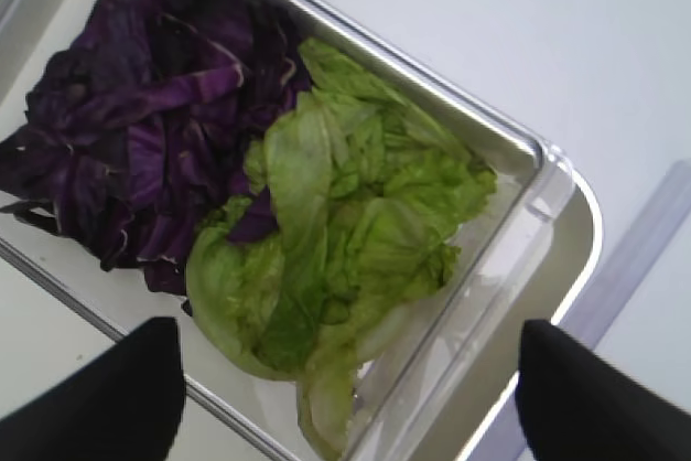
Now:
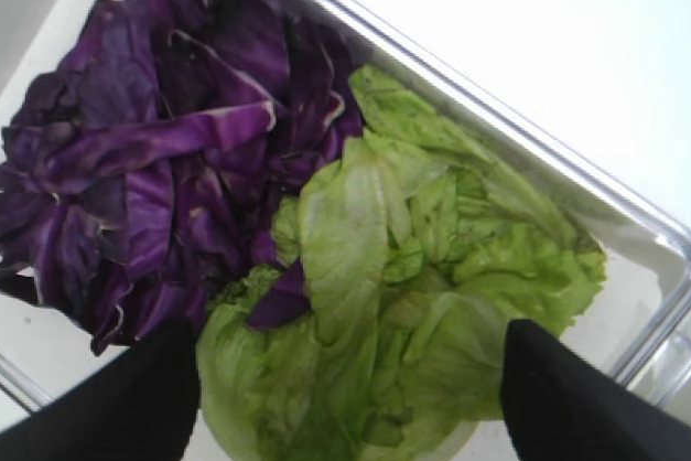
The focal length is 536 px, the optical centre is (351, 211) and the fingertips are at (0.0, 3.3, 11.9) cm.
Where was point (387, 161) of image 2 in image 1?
[330, 109]
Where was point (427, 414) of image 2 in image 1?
[368, 297]
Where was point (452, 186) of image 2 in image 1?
[379, 125]
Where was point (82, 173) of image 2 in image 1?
[92, 126]
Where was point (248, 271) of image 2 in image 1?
[226, 200]
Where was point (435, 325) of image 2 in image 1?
[369, 222]
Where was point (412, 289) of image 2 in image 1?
[352, 199]
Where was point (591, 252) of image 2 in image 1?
[482, 169]
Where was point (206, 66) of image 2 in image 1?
[189, 39]
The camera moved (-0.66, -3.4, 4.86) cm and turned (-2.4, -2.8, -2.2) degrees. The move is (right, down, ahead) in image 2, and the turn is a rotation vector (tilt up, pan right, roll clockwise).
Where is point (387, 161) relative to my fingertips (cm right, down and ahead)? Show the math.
In image 1: (330, 109)
Lens distortion: small
Corrected for the turn = (330, 109) rotated by (2.4, 2.8, 2.2) degrees = (361, 85)
Disparity in y = 85 - 161 = -76 px
Pixels from centre = 85 - 211 = -126 px
Depth = (focal length * move down - pixels from centre * move ahead) / disparity = (536 * (-3.4) - (-126) * 4.86) / (-76) = (-1822.4 - (-612.36)) / (-76) = -1210.04 / (-76) = 15.9 cm
Right of the camera = (x - centre x) * depth / focal length = (387 - 351) * 15.9 / 536 = 1.1 cm
Down from the camera = (y - centre y) * depth / focal length = (161 - 211) * 15.9 / 536 = -1.5 cm
Offset = (right, down, depth) - fingertips = (1.1, -1.5, 15.9) - (0.0, 3.3, 11.9) = (1.1, -4.8, 4.0) cm
Between the fingers? no
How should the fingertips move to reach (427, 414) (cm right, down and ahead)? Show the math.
In image 1: (368, 297)
Lens distortion: small
Corrected for the turn = (368, 297) rotated by (2.4, 2.8, 2.2) degrees = (391, 275)
Disparity in y = 275 - 414 = -139 px
Pixels from centre = 275 - 211 = 64 px
Depth = (focal length * move down - pixels from centre * move ahead) / disparity = (536 * (-3.4) - 64 * 4.86) / (-139) = (-1822.4 - 311.04) / (-139) = -2133.44 / (-139) = 15.3 cm
Right of the camera = (x - centre x) * depth / focal length = (427 - 351) * 15.3 / 536 = 2.2 cm
Down from the camera = (y - centre y) * depth / focal length = (414 - 211) * 15.3 / 536 = 5.8 cm
Offset = (right, down, depth) - fingertips = (2.2, 5.8, 15.3) - (0.0, 3.3, 11.9) = (2.2, 2.5, 3.4) cm
Between the fingers? no
